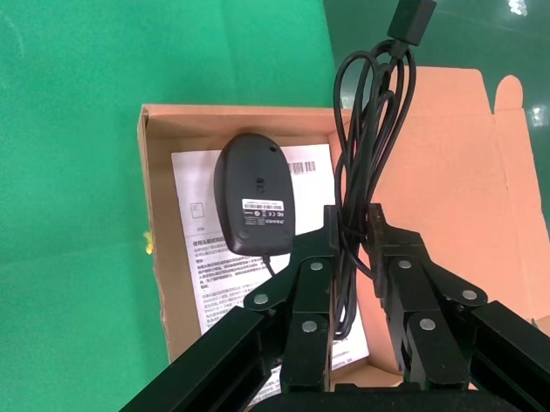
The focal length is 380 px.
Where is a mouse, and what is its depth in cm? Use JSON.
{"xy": [255, 194], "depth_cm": 28.1}
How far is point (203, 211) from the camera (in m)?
0.297
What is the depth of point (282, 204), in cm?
29.2
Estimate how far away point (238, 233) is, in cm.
27.0
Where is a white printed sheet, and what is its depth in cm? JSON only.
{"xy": [206, 262], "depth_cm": 29.2}
